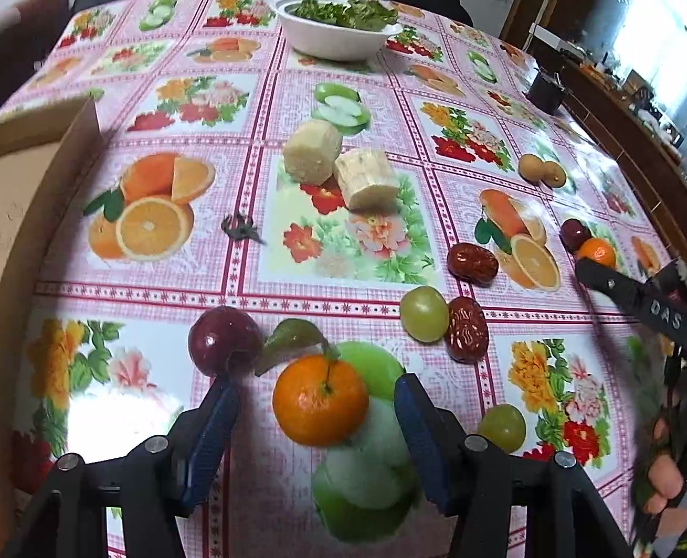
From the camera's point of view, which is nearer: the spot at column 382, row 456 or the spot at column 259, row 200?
The spot at column 382, row 456 sits closer.

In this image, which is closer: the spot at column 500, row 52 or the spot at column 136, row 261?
The spot at column 136, row 261 is closer.

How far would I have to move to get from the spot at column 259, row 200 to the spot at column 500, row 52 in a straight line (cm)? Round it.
About 59 cm, straight-line.

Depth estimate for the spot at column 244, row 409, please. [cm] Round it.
Roughly 12 cm from the viewpoint.

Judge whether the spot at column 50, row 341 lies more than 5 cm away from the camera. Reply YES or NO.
YES

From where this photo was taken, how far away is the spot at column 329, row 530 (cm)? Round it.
Close to 10 cm.

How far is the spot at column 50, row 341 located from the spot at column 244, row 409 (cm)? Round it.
Estimated: 10 cm.

